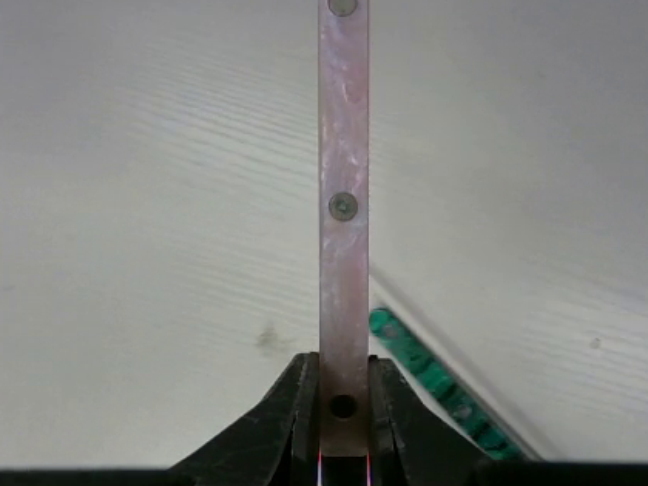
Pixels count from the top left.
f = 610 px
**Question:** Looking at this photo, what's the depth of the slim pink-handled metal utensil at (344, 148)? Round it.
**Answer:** 14 cm

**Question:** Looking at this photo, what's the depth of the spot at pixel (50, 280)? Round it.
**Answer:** 29 cm

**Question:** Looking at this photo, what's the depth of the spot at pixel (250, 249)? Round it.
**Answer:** 28 cm

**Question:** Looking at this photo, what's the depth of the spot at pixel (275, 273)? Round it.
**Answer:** 27 cm

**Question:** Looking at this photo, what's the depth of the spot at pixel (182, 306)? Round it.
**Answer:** 28 cm

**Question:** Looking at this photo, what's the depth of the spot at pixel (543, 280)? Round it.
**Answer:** 26 cm

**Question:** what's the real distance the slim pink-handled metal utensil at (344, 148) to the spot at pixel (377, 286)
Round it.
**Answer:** 13 cm

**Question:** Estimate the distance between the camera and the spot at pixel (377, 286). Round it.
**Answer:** 27 cm

